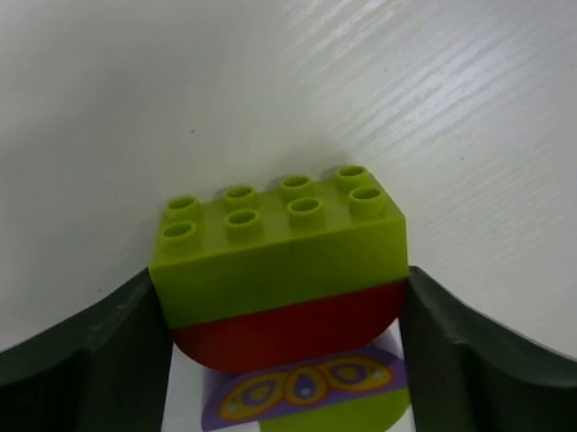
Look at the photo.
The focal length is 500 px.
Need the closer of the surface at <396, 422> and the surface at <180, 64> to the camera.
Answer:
the surface at <396, 422>
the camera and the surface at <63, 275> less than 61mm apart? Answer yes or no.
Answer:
no
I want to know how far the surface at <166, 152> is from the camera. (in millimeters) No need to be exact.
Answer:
138mm
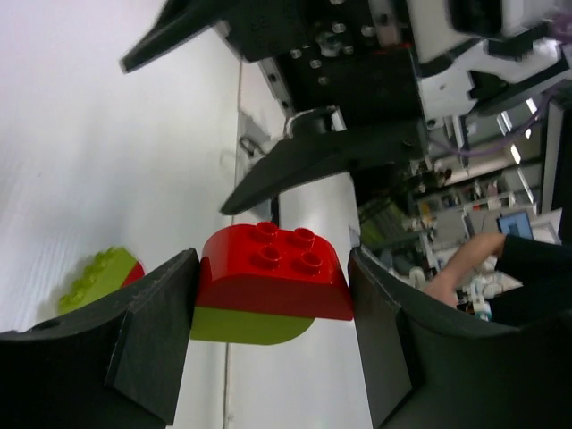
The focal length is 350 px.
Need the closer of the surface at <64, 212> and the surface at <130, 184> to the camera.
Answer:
the surface at <64, 212>
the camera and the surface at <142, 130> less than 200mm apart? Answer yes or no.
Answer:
no
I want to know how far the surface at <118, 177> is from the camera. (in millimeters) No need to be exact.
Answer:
358mm
